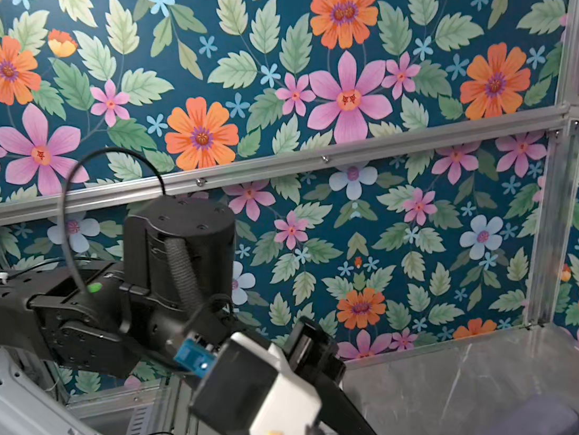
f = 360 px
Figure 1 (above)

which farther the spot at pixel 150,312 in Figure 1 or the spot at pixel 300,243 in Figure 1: The spot at pixel 300,243 in Figure 1
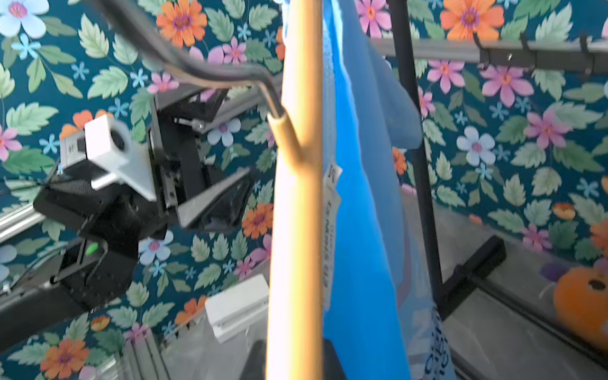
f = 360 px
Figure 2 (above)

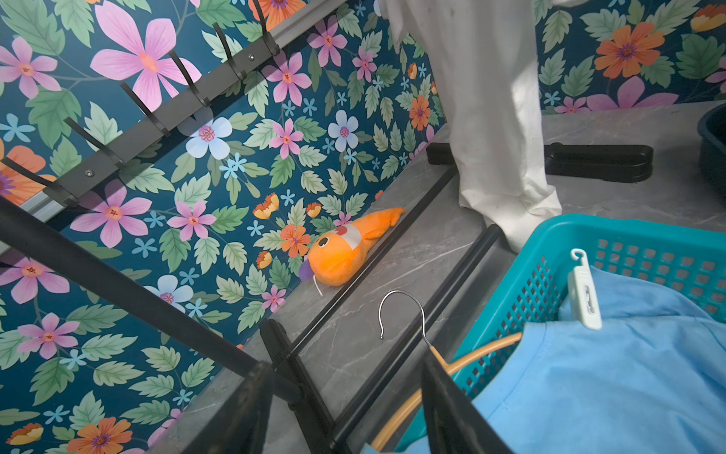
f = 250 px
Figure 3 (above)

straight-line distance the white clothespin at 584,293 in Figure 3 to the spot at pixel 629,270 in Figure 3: 6.7 centimeters
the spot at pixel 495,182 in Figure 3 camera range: 39.5 centimeters
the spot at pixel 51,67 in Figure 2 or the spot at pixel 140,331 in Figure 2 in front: The spot at pixel 51,67 in Figure 2
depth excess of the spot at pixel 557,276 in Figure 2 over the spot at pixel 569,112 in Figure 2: 11.6 centimeters
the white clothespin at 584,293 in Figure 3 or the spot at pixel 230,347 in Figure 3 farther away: The spot at pixel 230,347 in Figure 3
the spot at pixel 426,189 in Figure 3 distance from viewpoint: 61.0 centimeters
